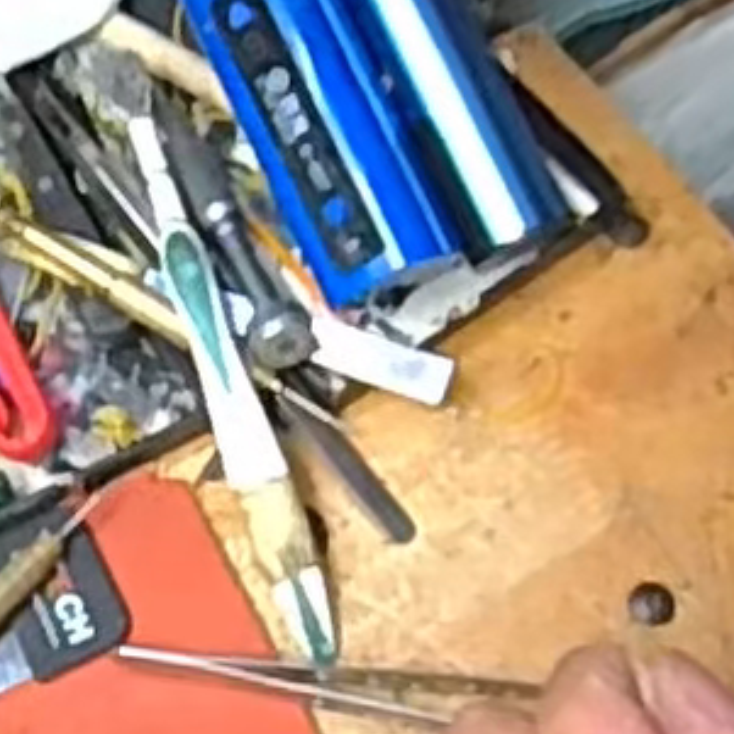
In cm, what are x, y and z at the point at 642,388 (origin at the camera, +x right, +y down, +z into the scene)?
(7.1, 0.5, 44.6)

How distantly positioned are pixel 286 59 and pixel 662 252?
11.8 centimetres

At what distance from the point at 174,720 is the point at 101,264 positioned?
0.392ft

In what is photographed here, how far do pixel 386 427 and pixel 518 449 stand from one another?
34mm

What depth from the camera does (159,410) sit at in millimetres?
437

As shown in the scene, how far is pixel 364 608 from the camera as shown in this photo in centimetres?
41.8

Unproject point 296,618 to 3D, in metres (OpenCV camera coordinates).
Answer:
(-0.017, 0.061, 0.408)

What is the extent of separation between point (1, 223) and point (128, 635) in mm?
114

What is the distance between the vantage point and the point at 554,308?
459 millimetres

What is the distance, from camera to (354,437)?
0.437 m

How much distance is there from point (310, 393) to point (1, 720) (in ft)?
0.368

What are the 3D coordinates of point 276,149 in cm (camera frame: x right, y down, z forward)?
(-2.3, -5.7, 43.2)

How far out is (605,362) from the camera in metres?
0.450

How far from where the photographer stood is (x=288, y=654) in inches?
16.06

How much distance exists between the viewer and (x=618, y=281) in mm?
461

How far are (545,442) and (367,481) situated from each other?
48 mm

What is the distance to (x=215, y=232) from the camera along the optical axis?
0.440 metres

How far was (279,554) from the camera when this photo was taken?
0.407 m
